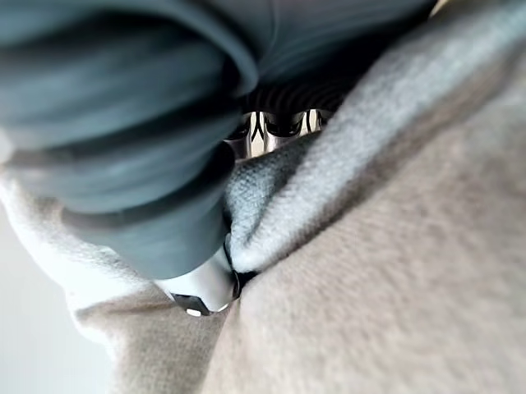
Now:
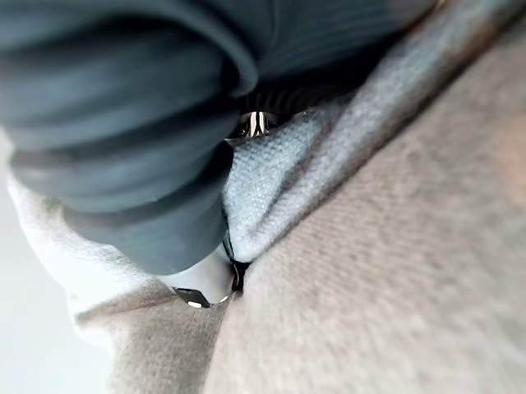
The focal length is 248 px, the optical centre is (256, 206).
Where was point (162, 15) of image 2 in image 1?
on the gripper
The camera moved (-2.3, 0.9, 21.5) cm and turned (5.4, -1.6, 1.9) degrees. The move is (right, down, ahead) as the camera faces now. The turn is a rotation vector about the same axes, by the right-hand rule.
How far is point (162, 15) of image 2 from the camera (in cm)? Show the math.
Same point in image 1: it moves with the camera, so can't triangulate
Depth: about 3.4 cm
